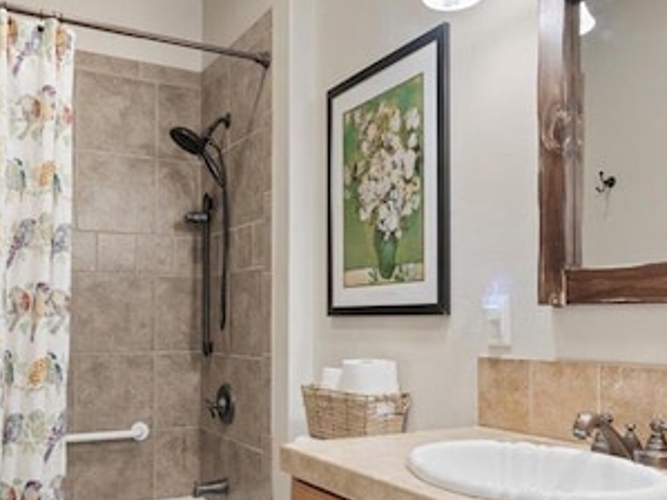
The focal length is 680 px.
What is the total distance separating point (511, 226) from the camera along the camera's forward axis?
5.49 feet

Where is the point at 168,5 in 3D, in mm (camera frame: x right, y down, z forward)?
(-779, -1126, 3310)

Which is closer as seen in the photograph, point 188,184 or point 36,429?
point 36,429

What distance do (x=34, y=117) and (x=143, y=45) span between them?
90cm

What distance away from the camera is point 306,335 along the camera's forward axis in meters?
2.47

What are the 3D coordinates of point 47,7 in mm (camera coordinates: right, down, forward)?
(-1237, -1029, 3030)

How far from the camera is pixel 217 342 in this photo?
9.90 feet

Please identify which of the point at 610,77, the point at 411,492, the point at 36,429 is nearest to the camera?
the point at 411,492

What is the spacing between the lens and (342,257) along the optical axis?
230 cm

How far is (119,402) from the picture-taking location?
116 inches

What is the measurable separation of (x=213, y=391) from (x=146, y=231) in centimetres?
79

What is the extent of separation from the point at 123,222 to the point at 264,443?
1206mm

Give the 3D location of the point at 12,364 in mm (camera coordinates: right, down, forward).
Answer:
(-1115, 401, 2284)

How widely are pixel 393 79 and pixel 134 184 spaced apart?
147 cm

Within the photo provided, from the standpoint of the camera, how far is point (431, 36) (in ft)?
6.41

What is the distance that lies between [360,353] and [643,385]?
1019 millimetres

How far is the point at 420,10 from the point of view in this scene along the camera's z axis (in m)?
2.04

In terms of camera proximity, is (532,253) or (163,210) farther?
(163,210)

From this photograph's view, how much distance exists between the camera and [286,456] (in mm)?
1404

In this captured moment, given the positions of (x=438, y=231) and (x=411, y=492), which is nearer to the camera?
(x=411, y=492)

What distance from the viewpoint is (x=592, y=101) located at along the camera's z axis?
1.53 m

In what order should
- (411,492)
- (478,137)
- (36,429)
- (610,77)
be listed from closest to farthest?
(411,492) → (610,77) → (478,137) → (36,429)

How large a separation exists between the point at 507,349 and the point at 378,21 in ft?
3.75
